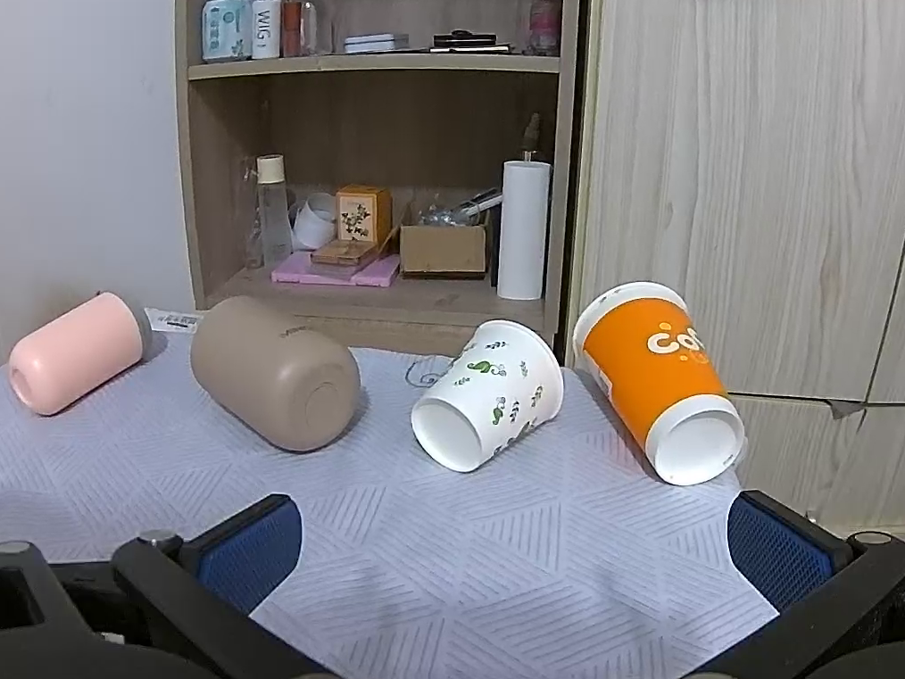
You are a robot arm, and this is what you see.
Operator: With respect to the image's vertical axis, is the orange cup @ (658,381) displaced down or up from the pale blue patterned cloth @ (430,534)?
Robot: up
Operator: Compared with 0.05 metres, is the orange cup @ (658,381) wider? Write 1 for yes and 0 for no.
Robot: 1
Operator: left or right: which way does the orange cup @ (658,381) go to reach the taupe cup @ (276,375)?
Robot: left
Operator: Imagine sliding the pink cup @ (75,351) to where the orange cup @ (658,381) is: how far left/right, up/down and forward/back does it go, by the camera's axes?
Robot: right: 0.403 metres, then down: 0.018 metres, then back: 0.013 metres
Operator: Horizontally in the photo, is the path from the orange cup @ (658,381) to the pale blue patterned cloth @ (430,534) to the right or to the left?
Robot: left
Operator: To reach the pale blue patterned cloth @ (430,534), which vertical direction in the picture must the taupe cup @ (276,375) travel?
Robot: down
